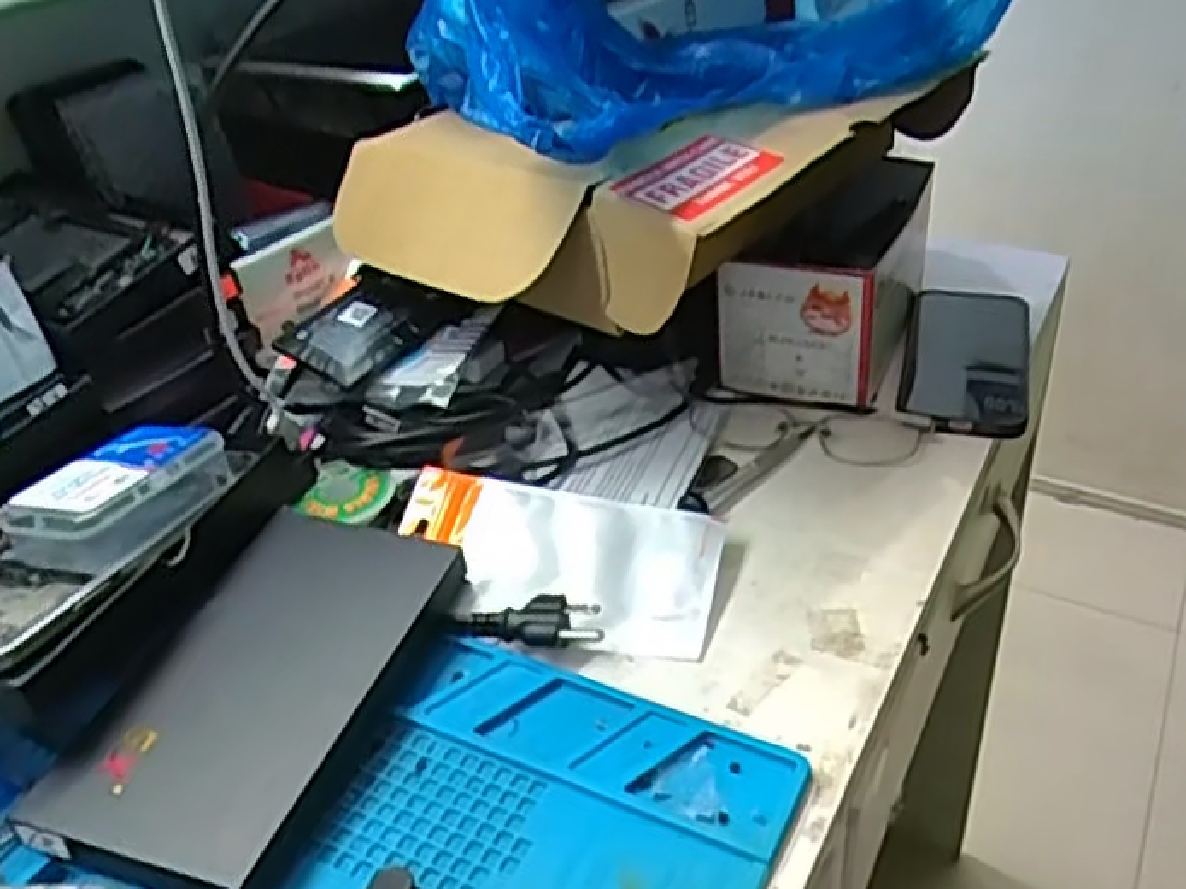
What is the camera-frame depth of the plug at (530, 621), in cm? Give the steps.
Edge pixels: (457, 618), (596, 618)
Physical size parallel to the image plane ~ 6.3 cm
Size in pixels = 596 - 457 = 139 px
Focal length ~ 1080 px
Distance from the camera = focal length * physical size / size in pixels = 1080 * 6.3 / 139 = 48.9 cm
